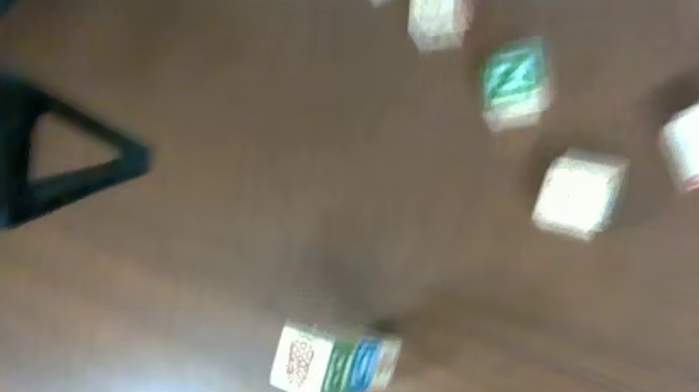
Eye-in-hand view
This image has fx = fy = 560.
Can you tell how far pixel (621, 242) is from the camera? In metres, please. Close to 0.302 m.
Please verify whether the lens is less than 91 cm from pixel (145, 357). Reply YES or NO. YES.
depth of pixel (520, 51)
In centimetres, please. Its depth is about 32.3 cm.
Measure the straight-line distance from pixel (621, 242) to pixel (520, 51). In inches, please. About 4.7 in.
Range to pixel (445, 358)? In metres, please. The depth is 0.328 m.
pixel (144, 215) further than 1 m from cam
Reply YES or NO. NO.
